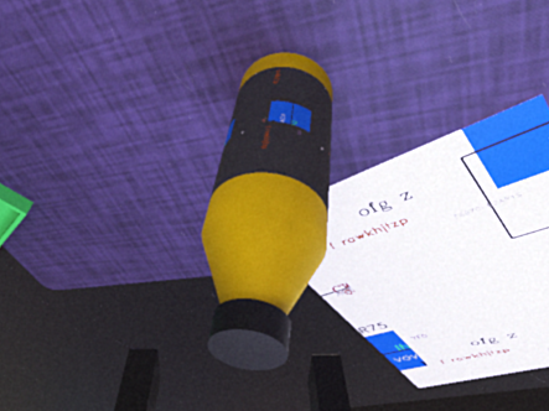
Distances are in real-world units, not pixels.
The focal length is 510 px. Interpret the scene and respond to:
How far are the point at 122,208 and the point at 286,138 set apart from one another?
0.207 m

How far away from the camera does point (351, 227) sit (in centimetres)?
38.0

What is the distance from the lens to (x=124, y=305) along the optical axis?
50.2 cm

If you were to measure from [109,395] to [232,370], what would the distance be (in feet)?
0.702

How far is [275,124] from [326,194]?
41mm

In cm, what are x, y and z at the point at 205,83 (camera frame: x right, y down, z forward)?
(-4.2, -7.4, 30.2)

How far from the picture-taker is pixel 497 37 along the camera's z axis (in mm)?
268

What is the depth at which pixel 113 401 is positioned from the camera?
27.20 inches

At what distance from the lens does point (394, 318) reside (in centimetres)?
46.0

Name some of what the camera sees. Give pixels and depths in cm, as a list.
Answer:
- bottle (269, 208): 20.1 cm

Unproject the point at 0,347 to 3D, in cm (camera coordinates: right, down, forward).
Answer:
(-34.2, 17.8, 60.8)

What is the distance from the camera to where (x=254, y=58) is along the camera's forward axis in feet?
0.943

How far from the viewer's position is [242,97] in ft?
0.884

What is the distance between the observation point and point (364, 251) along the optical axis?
15.70 inches
